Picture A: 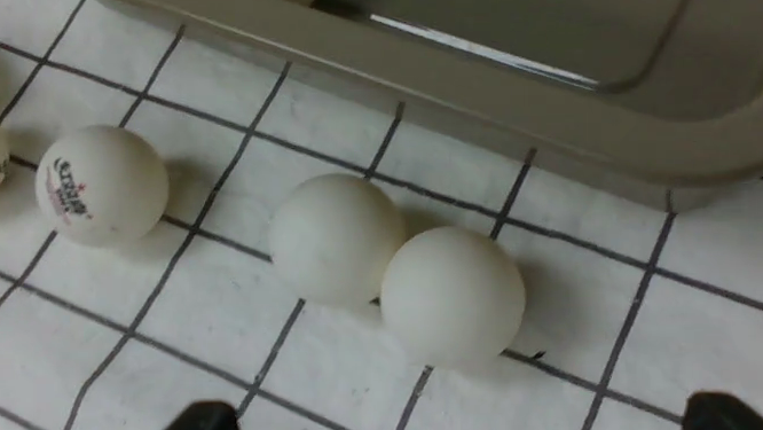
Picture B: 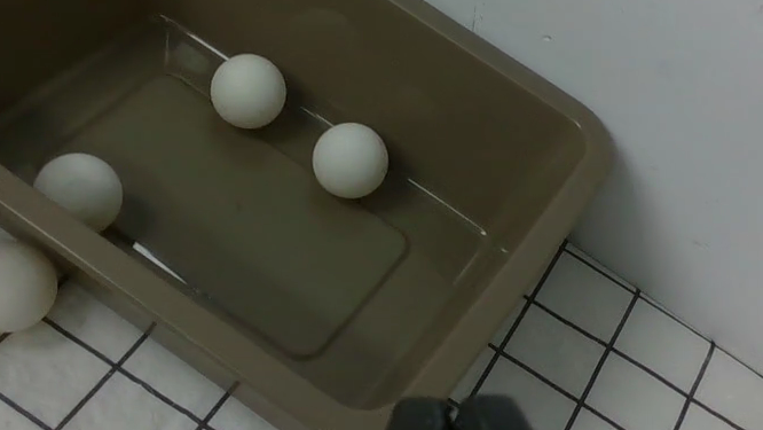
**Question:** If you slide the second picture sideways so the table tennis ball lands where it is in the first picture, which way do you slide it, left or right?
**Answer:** Left.

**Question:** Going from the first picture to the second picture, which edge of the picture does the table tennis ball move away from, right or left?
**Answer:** Left.

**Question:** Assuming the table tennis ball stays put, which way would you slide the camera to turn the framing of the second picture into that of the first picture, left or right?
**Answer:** Right.

